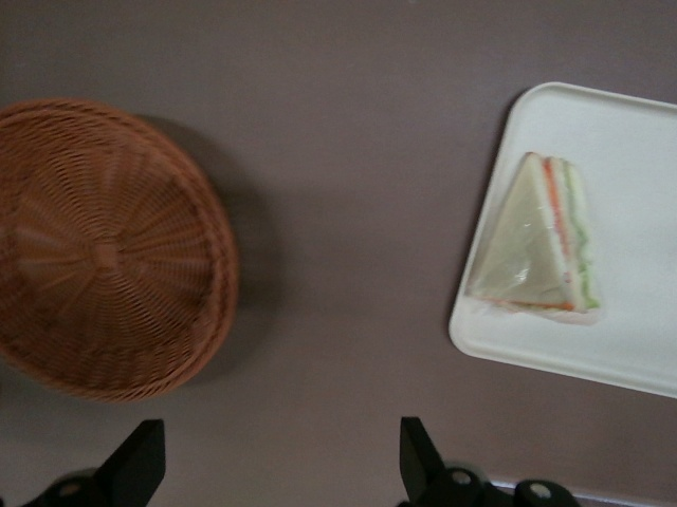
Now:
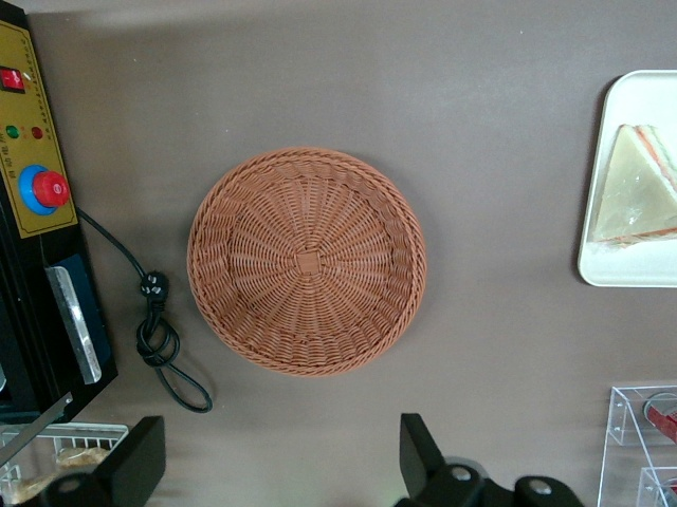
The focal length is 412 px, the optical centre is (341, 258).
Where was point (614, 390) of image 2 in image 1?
hidden
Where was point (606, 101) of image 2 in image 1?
[511, 116]
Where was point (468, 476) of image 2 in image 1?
on the gripper
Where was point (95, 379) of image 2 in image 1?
out of view
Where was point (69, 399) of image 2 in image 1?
out of view
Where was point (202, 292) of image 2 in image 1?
out of view
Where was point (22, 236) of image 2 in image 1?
out of view
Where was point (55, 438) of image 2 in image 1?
out of view
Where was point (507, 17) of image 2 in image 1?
out of view
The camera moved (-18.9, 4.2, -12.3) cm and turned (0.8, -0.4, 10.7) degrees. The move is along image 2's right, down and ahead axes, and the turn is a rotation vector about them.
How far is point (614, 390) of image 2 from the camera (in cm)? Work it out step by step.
Match in image 1: hidden, so can't triangulate
Depth: about 59.1 cm
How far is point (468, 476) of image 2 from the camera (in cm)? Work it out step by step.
Match in image 1: it moves with the camera, so can't triangulate
Depth: about 10.2 cm
